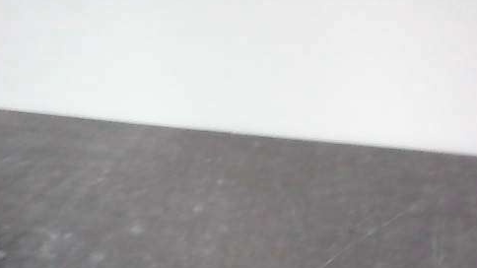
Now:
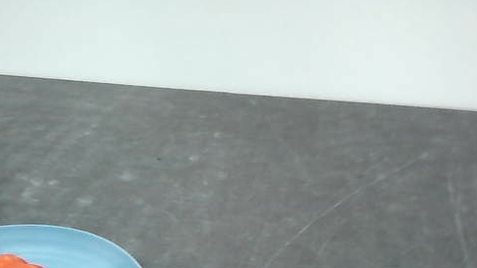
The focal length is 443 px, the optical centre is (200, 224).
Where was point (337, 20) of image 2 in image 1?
[336, 69]
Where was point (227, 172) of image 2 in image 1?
[228, 225]
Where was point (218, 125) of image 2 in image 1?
[221, 171]
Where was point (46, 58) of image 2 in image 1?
[61, 97]
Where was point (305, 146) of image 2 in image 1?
[301, 196]
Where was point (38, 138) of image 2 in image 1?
[54, 185]
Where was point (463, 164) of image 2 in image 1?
[449, 217]
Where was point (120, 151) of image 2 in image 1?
[130, 200]
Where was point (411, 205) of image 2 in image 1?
[396, 264]
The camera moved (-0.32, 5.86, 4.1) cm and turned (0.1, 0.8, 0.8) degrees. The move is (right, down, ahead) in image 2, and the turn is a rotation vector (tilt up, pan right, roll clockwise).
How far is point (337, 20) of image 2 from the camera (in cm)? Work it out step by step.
Same point in image 1: (336, 69)
Lens distortion: small
Corrected for the turn = (336, 69) rotated by (-0.1, -0.8, -0.8) degrees = (327, 69)
Disparity in y = 69 - 20 = 49 px
Pixels from centre = 69 - 224 = -155 px
Depth = (focal length * move down - pixels from centre * move ahead) / disparity = (443 * 5.86 - (-155) * 4.1) / 49 = (2595.98 - (-635.5)) / 49 = 3231.48 / 49 = 65.9 cm
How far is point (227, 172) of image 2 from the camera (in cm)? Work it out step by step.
Same point in image 1: (228, 225)
Lens distortion: small
Corrected for the turn = (228, 225) rotated by (-0.1, -0.8, -0.8) degrees = (222, 225)
Disparity in y = 225 - 172 = 53 px
Pixels from centre = 225 - 224 = 1 px
Depth = (focal length * move down - pixels from centre * move ahead) / disparity = (443 * 5.86 - 1 * 4.1) / 53 = (2595.98 - 4.1) / 53 = 2591.88 / 53 = 48.9 cm
